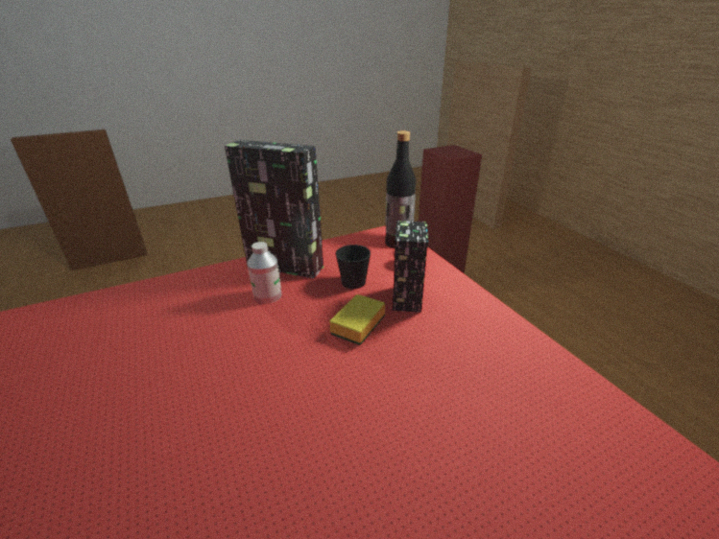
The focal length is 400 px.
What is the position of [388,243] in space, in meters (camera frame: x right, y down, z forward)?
(0.079, -0.074, 1.091)

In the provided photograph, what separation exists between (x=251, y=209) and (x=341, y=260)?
242 millimetres

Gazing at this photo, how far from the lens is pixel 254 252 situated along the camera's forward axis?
0.829 metres

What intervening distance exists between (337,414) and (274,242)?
1.540ft

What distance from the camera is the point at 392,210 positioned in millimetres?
1033

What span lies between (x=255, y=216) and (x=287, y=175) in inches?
5.64

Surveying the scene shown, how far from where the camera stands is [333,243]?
1120mm

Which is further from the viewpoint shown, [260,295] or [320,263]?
[320,263]

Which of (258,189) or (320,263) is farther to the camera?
(320,263)

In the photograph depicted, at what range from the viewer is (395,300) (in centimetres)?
83.2

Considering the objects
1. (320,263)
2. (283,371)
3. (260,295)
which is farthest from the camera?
(320,263)

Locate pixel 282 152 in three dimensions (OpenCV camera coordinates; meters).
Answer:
(-0.158, -0.240, 0.819)

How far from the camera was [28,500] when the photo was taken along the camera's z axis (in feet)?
1.685

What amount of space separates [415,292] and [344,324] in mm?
167

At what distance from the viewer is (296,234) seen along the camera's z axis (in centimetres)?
91.1

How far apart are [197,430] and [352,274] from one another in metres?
0.438

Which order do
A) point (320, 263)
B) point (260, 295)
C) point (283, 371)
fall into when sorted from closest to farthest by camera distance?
1. point (283, 371)
2. point (260, 295)
3. point (320, 263)

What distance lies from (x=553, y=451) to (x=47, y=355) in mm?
886

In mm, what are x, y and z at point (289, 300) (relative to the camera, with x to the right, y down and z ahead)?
(-157, 69, 884)

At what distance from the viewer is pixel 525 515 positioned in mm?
486

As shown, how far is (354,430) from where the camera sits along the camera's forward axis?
0.595 meters

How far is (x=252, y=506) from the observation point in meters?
0.501
